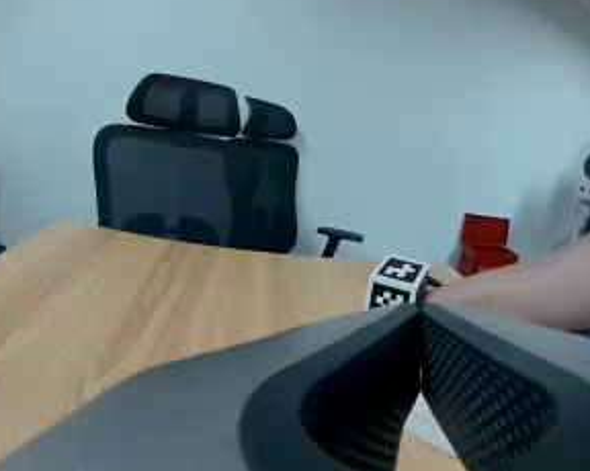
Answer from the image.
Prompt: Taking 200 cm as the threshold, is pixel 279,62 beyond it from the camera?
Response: no

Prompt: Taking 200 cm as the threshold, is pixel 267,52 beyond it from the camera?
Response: no

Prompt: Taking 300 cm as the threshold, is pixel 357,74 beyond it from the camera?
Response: no

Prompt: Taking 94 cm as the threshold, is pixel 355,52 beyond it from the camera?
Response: yes

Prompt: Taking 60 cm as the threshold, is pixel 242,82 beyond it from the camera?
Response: yes

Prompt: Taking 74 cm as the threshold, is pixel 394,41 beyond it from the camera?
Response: yes

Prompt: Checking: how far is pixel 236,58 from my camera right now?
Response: approximately 120 cm

